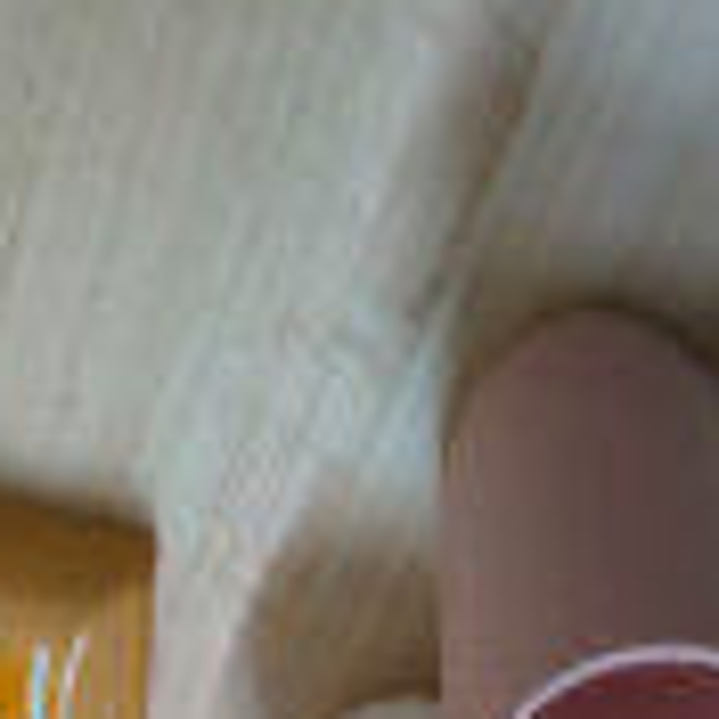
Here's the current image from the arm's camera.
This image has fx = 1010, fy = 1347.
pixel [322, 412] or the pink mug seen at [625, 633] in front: the pink mug seen at [625, 633]
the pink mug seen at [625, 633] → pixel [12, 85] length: 181 millimeters
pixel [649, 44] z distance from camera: 242 millimeters
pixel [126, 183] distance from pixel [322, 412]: 70 millimeters
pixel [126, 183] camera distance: 265 millimeters
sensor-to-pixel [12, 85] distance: 259 millimeters
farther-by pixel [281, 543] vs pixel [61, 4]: 43 millimeters
